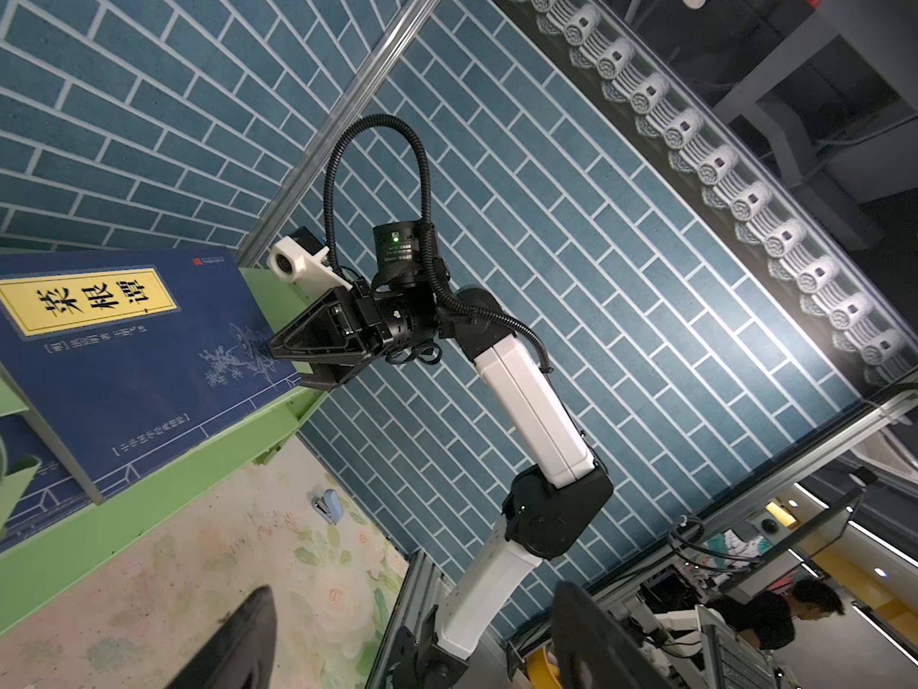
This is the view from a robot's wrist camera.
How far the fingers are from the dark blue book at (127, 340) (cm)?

Roughly 24.7cm

